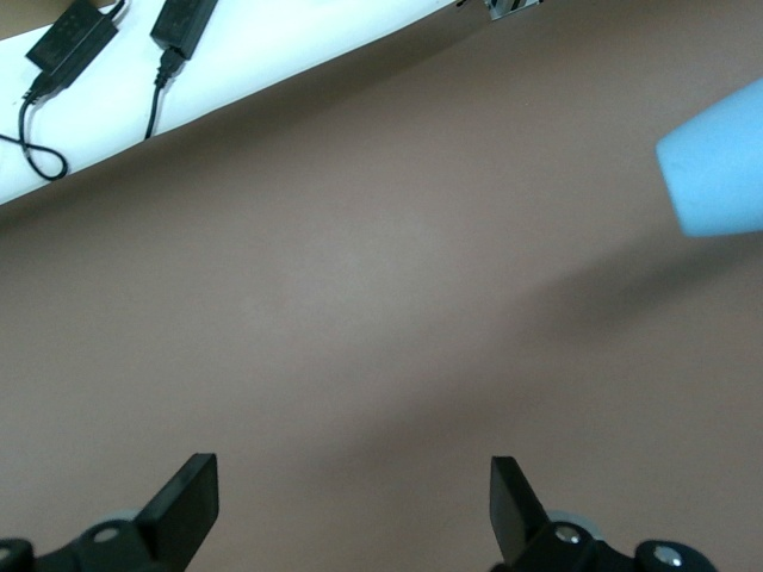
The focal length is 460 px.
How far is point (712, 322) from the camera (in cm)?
57.4
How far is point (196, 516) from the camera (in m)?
0.134
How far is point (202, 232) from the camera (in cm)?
57.5
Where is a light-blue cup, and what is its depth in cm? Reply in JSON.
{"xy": [711, 157], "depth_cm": 21.1}
